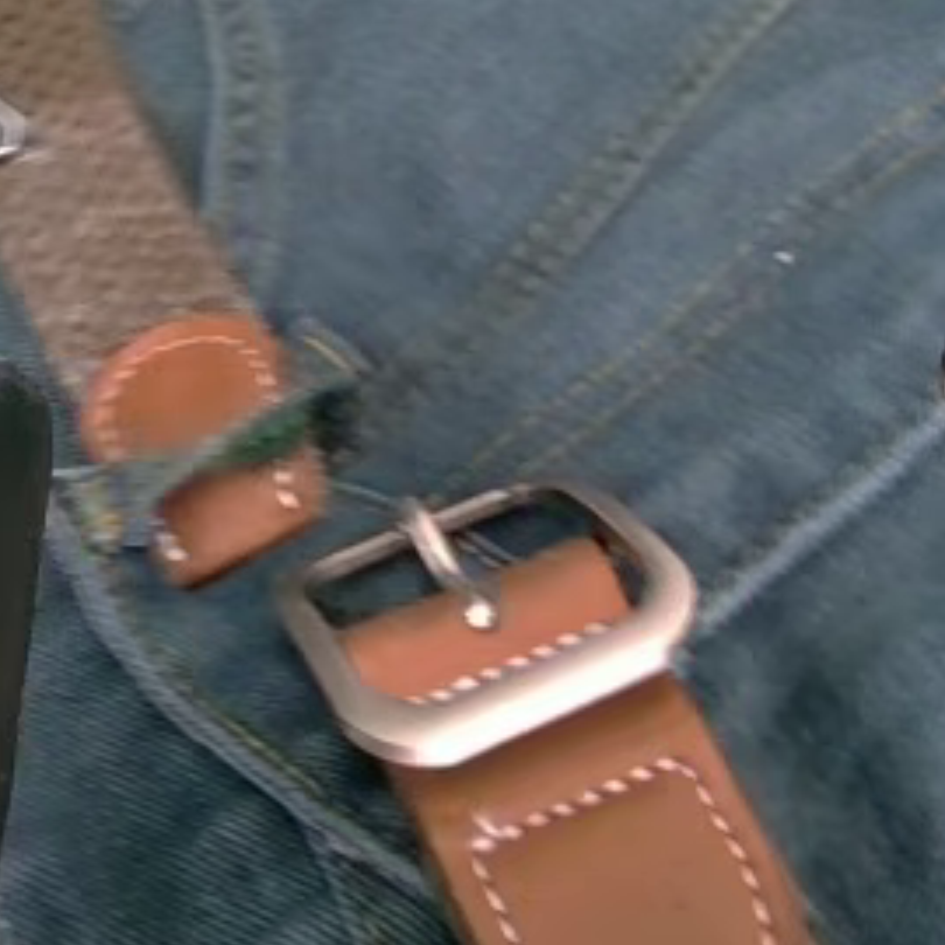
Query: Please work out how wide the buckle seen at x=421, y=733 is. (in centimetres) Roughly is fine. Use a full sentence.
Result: The buckle seen at x=421, y=733 is approximately 4 centimetres in width.
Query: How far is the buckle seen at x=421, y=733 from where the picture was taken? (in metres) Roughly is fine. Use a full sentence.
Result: Measured from the camera, the buckle seen at x=421, y=733 is 0.14 metres away.
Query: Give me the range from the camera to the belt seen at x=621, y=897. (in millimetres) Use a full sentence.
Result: The belt seen at x=621, y=897 appears at a camera distance of 128 millimetres.
